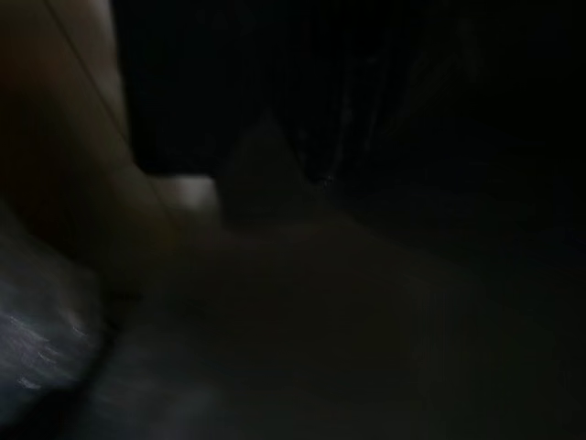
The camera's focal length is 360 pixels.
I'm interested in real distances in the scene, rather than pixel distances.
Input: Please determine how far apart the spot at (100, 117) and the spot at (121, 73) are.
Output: approximately 100 millimeters
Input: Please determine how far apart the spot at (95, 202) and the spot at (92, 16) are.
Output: approximately 376 millimeters
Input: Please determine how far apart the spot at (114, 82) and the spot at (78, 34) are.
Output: approximately 86 millimeters
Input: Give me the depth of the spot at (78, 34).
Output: approximately 595 millimeters
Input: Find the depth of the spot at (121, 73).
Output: approximately 626 millimeters
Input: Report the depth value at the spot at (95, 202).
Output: approximately 799 millimeters
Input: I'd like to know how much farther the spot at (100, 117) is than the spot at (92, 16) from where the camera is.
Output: approximately 89 millimeters
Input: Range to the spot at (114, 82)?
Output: approximately 633 millimeters
